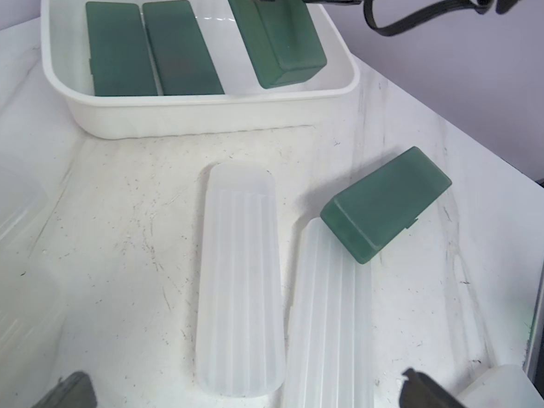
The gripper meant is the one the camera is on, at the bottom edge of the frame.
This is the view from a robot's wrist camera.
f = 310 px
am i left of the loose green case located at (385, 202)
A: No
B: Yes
B
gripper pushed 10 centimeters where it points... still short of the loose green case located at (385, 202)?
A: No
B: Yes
B
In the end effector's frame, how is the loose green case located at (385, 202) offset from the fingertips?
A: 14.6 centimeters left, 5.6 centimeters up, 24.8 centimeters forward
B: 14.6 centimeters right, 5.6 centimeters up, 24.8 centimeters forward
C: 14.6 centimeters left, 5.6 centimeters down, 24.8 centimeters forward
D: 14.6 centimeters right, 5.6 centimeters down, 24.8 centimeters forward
D
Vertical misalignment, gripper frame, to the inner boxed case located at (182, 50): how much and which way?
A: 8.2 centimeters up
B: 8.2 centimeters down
A
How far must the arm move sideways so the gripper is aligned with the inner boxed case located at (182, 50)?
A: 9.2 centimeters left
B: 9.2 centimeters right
A
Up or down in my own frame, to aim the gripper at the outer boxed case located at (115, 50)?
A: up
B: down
A
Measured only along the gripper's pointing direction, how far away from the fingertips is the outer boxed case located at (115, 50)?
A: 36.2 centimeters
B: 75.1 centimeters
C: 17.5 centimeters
A
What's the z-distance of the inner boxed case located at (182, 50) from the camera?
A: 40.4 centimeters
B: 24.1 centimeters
A
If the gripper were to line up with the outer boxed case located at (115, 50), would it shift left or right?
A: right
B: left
B
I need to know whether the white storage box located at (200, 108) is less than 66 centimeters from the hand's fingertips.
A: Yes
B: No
A
